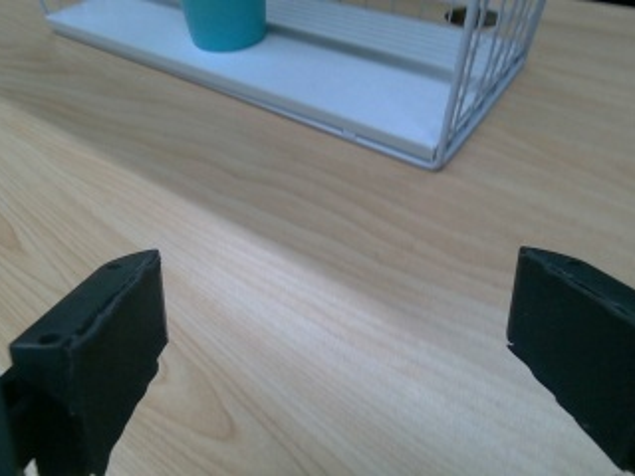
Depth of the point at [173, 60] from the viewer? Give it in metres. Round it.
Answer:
Roughly 0.33 metres.
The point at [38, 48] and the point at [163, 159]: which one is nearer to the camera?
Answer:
It looks like the point at [163, 159] is nearer.
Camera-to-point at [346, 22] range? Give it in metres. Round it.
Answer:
The depth is 0.36 metres.
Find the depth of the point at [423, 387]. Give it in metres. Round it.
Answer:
Roughly 0.17 metres from the viewpoint.
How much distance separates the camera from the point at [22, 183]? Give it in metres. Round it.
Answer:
Close to 0.26 metres.
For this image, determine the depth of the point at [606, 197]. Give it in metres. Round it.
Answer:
It's about 0.24 metres away.
